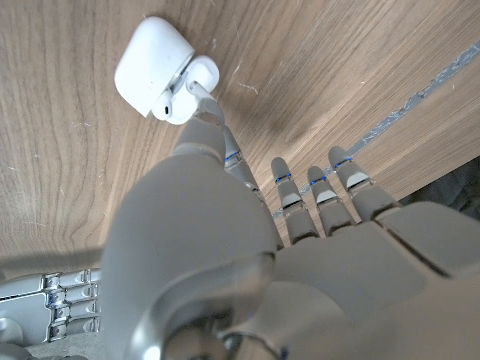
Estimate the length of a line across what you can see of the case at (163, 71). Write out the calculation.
True span ≈ 5.6 cm
Edges: (133, 107), (188, 43)
Apparent span = √((188 - 133)² + (107 - 43)²) = 84 px
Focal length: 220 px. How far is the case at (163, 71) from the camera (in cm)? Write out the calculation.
Distance = focal length × true span / apparent span = 220 × 5.6 / 84 = 14.7 cm
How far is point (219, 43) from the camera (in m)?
0.16
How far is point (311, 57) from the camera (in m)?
0.18
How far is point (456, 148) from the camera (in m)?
0.35
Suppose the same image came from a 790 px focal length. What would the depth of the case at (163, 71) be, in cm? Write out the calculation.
Distance = focal length × true span / apparent span = 790 × 5.6 / 84 = 52.7 cm
